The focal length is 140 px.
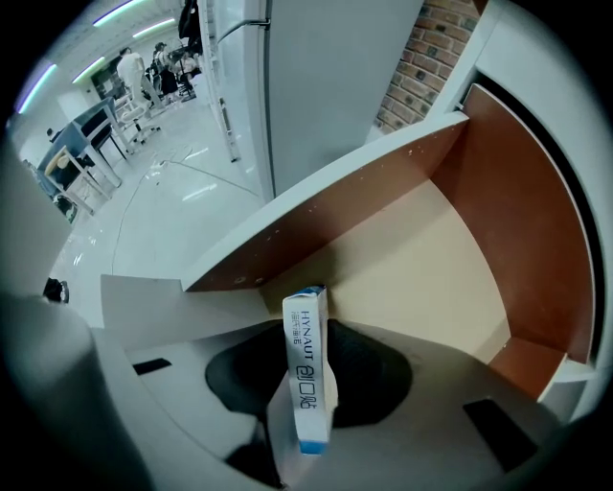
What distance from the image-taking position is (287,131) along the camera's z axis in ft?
1.336

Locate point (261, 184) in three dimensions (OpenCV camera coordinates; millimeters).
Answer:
(-211, -260, 558)

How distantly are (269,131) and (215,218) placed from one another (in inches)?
23.47

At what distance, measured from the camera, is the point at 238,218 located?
758mm

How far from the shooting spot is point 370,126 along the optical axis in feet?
1.886

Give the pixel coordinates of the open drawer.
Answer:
(421, 255)

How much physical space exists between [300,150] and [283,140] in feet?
0.321

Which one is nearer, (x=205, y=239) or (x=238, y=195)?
(x=205, y=239)

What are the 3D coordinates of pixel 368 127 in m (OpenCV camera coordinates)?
(0.285, -0.603, 0.576)

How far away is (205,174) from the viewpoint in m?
0.855

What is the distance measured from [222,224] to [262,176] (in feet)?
1.320

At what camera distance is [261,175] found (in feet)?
1.683

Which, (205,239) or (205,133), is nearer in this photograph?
(205,239)

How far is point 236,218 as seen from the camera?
756 millimetres

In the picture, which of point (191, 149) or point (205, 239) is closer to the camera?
point (205, 239)

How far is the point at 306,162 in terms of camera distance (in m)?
0.590

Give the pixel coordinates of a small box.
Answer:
(306, 368)

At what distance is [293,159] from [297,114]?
0.183 m

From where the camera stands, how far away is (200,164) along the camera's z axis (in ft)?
2.914
